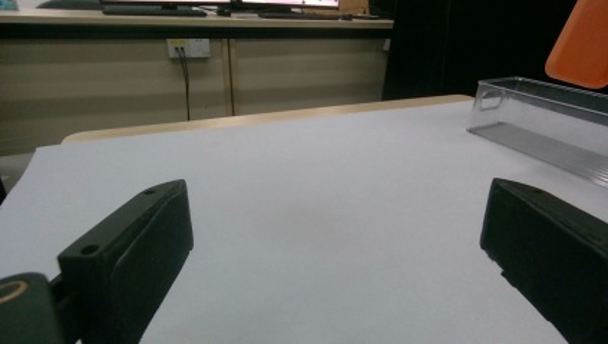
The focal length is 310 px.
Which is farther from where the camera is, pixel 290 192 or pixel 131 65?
pixel 131 65

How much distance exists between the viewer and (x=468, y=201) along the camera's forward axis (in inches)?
11.80

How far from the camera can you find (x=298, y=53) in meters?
1.59

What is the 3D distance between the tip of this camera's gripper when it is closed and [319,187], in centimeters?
19.8

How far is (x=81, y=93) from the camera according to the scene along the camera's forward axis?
1239 mm

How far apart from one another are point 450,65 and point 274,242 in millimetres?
1435

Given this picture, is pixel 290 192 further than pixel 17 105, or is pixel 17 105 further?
pixel 17 105

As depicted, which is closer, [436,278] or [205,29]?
[436,278]

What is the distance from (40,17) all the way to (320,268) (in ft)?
4.55

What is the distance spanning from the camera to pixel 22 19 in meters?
1.05

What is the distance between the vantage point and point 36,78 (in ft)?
3.80

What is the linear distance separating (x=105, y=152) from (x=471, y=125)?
490 mm

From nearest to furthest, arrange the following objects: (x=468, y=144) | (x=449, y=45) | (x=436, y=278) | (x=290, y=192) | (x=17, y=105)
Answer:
(x=436, y=278)
(x=290, y=192)
(x=468, y=144)
(x=17, y=105)
(x=449, y=45)

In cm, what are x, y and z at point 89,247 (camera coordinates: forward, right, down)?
(5.9, -4.1, 1.4)

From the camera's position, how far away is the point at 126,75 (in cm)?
128.0

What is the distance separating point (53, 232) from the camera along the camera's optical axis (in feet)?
0.78

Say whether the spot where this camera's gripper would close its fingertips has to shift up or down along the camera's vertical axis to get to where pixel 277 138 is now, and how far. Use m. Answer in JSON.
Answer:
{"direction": "up", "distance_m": 0.053}

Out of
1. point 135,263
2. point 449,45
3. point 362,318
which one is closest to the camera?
point 135,263

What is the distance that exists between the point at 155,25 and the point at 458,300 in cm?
139.0

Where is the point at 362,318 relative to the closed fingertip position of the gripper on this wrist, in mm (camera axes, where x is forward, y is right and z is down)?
(71, 25, 80)

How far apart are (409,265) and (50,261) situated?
25.0cm

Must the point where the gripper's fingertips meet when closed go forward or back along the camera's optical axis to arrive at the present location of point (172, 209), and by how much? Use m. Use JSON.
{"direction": "back", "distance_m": 0.033}

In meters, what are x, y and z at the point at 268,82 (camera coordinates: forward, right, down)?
(1.588, -0.182, -0.459)

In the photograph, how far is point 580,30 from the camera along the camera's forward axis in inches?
12.25

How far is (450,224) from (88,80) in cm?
144.0

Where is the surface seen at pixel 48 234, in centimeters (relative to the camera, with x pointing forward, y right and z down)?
(23.7, -19.7, 4.8)

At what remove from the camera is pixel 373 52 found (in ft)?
5.87
